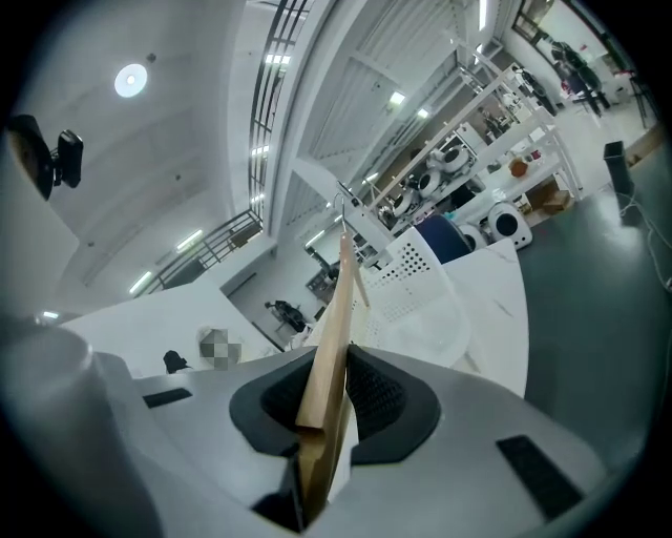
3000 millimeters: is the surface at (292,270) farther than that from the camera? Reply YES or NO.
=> YES
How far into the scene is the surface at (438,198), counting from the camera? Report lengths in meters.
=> Maybe 1.338 meters.
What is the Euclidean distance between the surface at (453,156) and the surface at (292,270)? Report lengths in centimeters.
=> I get 477.7 centimeters.
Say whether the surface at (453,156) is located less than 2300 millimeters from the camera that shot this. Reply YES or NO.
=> YES
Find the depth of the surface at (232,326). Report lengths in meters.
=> Roughly 1.811 meters from the viewpoint.
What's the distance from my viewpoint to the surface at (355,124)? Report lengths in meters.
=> About 2.496 meters from the camera.
